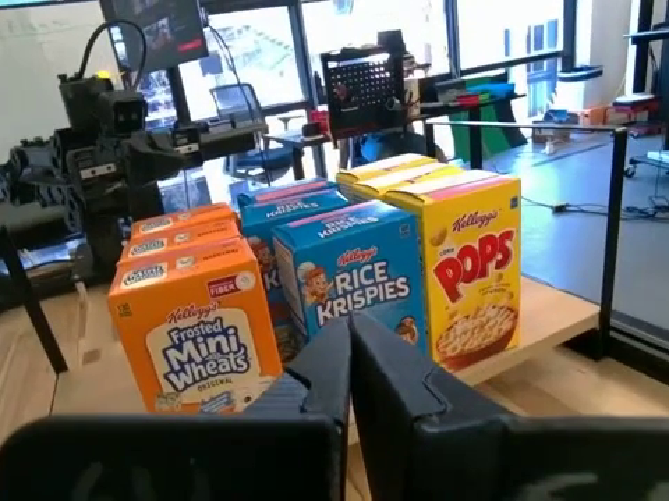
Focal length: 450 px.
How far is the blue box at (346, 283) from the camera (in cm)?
25.4
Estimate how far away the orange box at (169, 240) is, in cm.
26.8
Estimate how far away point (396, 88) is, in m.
2.556
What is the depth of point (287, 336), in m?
0.277
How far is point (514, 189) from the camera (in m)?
0.277
